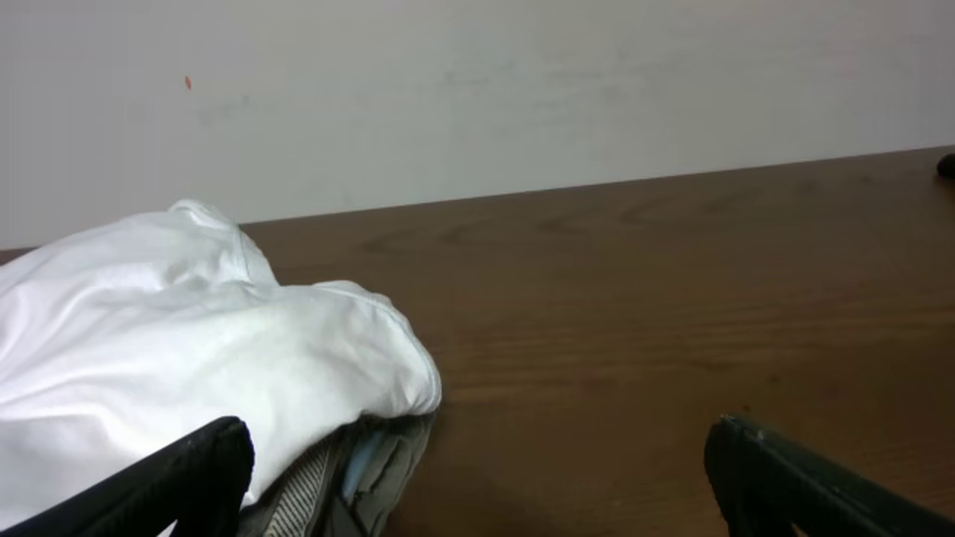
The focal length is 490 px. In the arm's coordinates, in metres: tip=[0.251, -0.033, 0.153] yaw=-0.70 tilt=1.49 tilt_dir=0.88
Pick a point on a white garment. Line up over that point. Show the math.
White garment: pixel (160, 340)
Going straight down, the gripper lands: below the image
Gap right in the image ~ -0.148 m
Gap up in the image ~ 0.106 m
Image right, in the arm's axes = (cos(yaw), sin(yaw)) = (cos(-0.70), sin(-0.70)) = (0.765, -0.644)
Image up, in the arm's axes = (-sin(yaw), cos(yaw)) = (0.644, 0.765)
Move = gap right * image right + gap up * image up = -0.148 * (0.765, -0.644) + 0.106 * (0.644, 0.765) = (-0.045, 0.176) m
Target = tip + move = (0.251, -0.033) + (-0.045, 0.176) = (0.206, 0.143) m
Length of the move = sqrt((-0.045)**2 + 0.176**2) = 0.182 m
Lined up already (within 0.02 m)? 0.182 >= 0.02, so no
